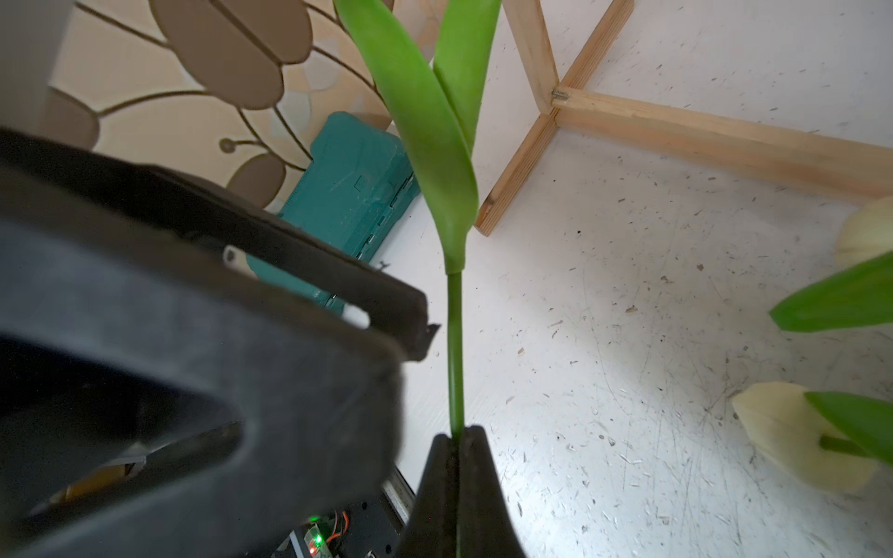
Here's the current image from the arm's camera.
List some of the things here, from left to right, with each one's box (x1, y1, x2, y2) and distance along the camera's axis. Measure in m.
- teal plastic case: [247, 112, 420, 314]; 0.371 m
- wooden frame: [475, 0, 893, 236]; 0.193 m

